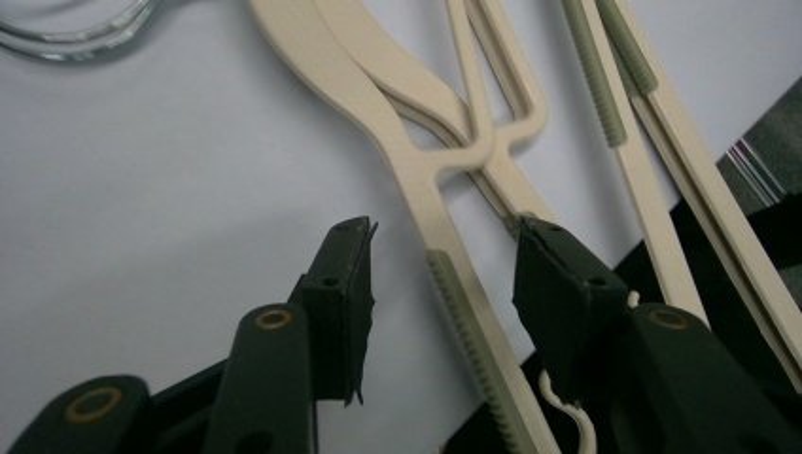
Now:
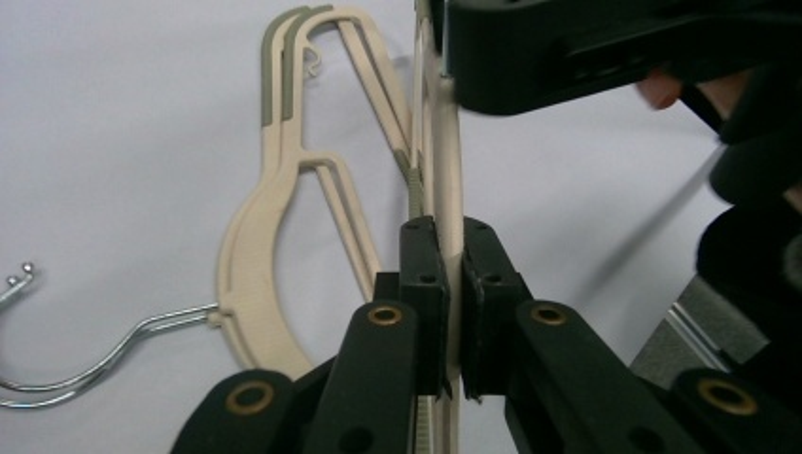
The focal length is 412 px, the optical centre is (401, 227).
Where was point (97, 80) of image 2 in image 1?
out of view
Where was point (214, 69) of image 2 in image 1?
out of view
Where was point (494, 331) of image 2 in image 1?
on the gripper
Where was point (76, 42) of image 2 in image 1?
out of view
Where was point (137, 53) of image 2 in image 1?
out of view
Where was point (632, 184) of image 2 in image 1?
out of view
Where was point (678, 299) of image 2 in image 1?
out of view
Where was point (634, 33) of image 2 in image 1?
moved
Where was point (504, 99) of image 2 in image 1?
moved
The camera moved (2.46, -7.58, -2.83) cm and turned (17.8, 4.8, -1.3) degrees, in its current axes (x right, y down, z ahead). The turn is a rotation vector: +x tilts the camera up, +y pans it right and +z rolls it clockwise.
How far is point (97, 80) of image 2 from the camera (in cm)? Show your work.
Same point in image 1: out of view, so can't triangulate
Estimated depth ≈ 21.4 cm
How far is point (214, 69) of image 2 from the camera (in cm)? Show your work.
Same point in image 1: out of view, so can't triangulate
Estimated depth ≈ 24.4 cm
